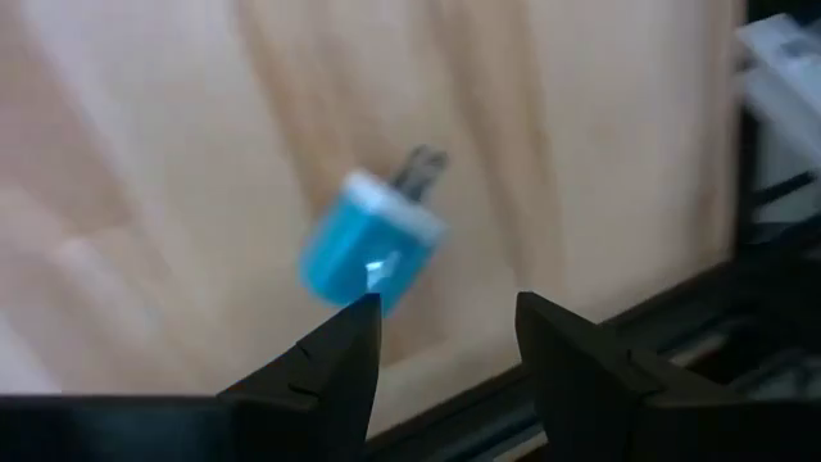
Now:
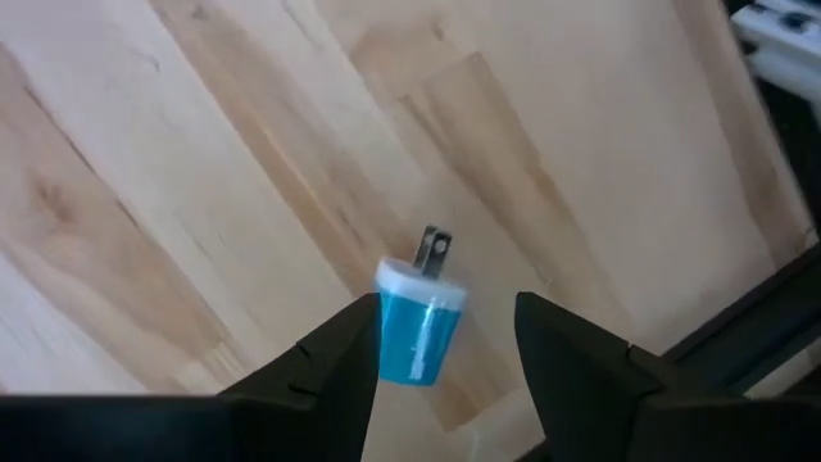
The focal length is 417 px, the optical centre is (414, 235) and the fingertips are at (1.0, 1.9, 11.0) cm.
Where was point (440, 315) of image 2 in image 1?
[412, 244]
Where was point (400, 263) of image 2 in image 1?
[378, 181]
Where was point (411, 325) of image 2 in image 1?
[378, 247]
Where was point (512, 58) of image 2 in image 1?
out of view
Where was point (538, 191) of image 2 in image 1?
[530, 143]
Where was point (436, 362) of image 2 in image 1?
[394, 296]
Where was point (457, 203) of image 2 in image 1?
[448, 129]
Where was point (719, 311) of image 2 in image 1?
[636, 302]
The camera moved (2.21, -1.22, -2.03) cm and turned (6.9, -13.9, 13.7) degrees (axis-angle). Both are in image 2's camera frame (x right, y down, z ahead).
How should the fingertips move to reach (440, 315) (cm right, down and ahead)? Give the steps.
Same point in image 1: (412, 244)
Lens distortion: small
Corrected for the turn = (412, 244) rotated by (-6.9, 13.9, -13.7) degrees = (523, 283)
Parallax in x = 523 - 440 = 83 px
Pixels from centre = 523 - 414 = 109 px
Depth = (focal length × move right - pixels from centre × move ahead) / parallax = (417 × 2.21 - 109 × (-2.03)) / 83 = (921.57 - (-221.27)) / 83 = 1142.84 / 83 = 13.8 cm
Right of the camera = (x - centre x) × depth / focal length = (440 - 414) × 13.8 / 417 = 0.9 cm
Down from the camera = (y - centre y) × depth / focal length = (315 - 235) × 13.8 / 417 = 2.6 cm
Offset = (right, down, depth) - fingertips = (0.9, 2.6, 13.8) - (1.0, 1.9, 11.0) = (-0.1, 0.7, 2.8) cm
Between the fingers? no
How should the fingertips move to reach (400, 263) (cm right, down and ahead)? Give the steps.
Same point in image 1: (378, 181)
Lens distortion: small
Corrected for the turn = (378, 181) rotated by (-6.9, 13.9, -13.7) degrees = (473, 229)
Parallax in x = 473 - 400 = 73 px
Pixels from centre = 473 - 414 = 59 px
Depth = (focal length × move right - pixels from centre × move ahead) / parallax = (417 × 2.21 - 59 × (-2.03)) / 73 = (921.57 - (-119.77)) / 73 = 1041.34 / 73 = 14.3 cm
Right of the camera = (x - centre x) × depth / focal length = (400 - 414) × 14.3 / 417 = -0.5 cm
Down from the camera = (y - centre y) × depth / focal length = (263 - 235) × 14.3 / 417 = 1.0 cm
Offset = (right, down, depth) - fingertips = (-0.5, 1.0, 14.3) - (1.0, 1.9, 11.0) = (-1.5, -0.9, 3.3) cm
Between the fingers? no
